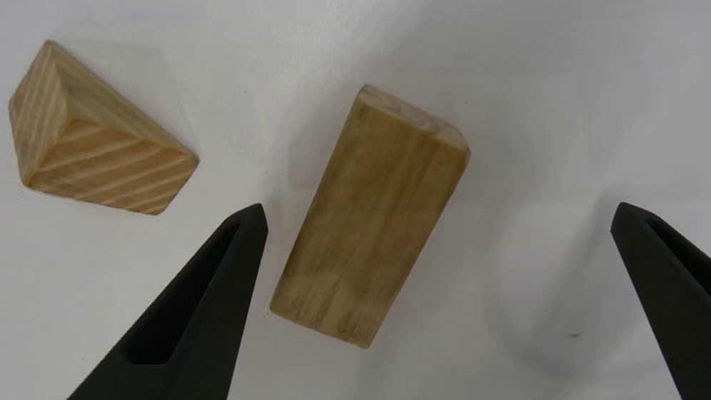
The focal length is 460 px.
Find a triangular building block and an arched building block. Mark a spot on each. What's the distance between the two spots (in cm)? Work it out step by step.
Triangular building block: pixel (91, 146), depth ≈ 11.2 cm
Arched building block: pixel (370, 218), depth ≈ 10.8 cm
Difference in the image plane ≈ 7.1 cm
Depth difference = 11.2 − 10.8 = 0.4 cm
Total distance = √(difference in the image plane² + depth difference²) = √(7.1² + 0.4²) = 7.1 cm
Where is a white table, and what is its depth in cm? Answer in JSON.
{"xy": [663, 82], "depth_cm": 12.6}
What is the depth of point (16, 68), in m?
0.124
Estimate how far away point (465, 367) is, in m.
0.166
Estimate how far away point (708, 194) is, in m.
0.139
